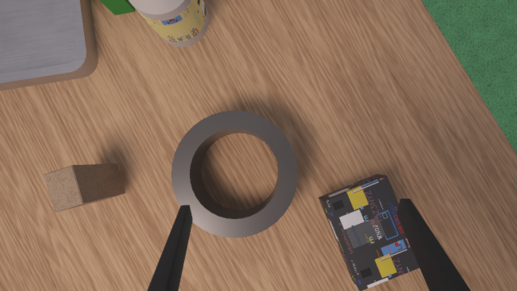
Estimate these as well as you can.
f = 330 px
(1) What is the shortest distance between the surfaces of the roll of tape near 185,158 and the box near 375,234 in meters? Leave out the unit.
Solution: 0.028
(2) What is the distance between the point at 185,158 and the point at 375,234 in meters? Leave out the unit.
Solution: 0.179
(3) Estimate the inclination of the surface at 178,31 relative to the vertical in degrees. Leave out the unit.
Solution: 0
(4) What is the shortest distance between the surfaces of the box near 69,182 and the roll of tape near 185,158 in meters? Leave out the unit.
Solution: 0.061
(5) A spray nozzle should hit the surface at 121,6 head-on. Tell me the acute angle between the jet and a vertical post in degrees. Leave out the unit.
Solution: 90
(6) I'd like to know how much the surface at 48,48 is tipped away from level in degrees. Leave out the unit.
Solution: 0
